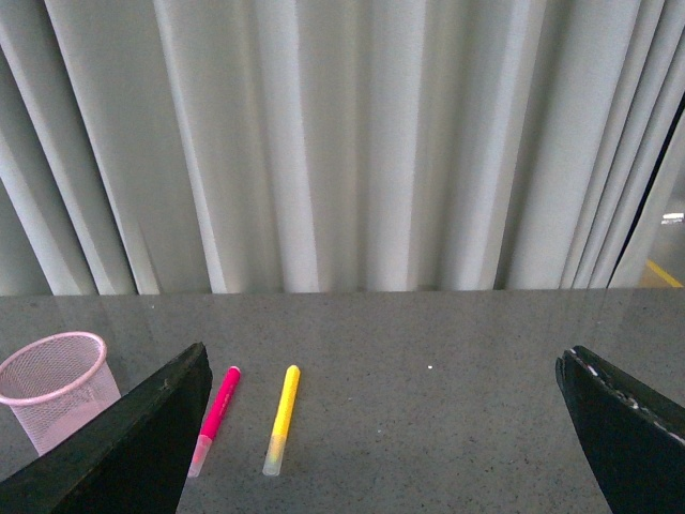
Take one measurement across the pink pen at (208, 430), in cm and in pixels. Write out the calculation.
Physical size ≈ 13.2 cm
Edge pixels: (188, 477), (237, 367)
Apparent size = sqrt((237 - 188)^2 + (477 - 367)^2) = 120 px
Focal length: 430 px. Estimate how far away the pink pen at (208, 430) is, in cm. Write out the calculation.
Depth = focal length * physical size / apparent size = 430 * 13.2 / 120 = 47.3 cm
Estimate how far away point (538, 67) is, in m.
0.527
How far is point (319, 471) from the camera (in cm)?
39.2
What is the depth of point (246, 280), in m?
0.699
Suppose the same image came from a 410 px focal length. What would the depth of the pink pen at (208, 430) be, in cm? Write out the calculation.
Depth = focal length * physical size / apparent size = 410 * 13.2 / 120 = 45.1 cm
